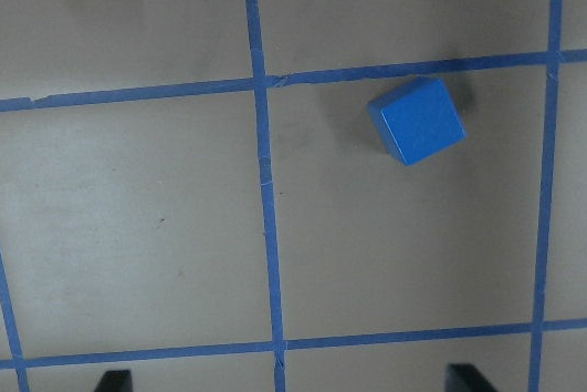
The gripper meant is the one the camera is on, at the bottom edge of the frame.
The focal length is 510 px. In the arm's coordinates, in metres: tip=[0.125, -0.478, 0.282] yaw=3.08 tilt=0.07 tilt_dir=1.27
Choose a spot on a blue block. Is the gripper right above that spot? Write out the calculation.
Blue block: pixel (416, 120)
Where the gripper would land: (267, 201)
Gap right in the picture ≈ 0.108 m
Gap up in the picture ≈ 0.069 m
Picture right, in the arm's axes = (cos(yaw), sin(yaw)) = (cos(3.08), sin(3.08)) = (-0.998, 0.062)
Picture up, in the arm's axes = (-sin(yaw), cos(yaw)) = (-0.062, -0.998)
Move = gap right × picture right + gap up × picture up = 0.108 × (-0.998, 0.062) + 0.069 × (-0.062, -0.998) = (-0.112, -0.062) m
New position = tip + move = (0.125, -0.478) + (-0.112, -0.062) = (0.013, -0.540) m
Distance to move = √((-0.112)² + (-0.062)²) = 0.128 m
Lined up (within 0.02 m)? 0.128 ≥ 0.02, so no
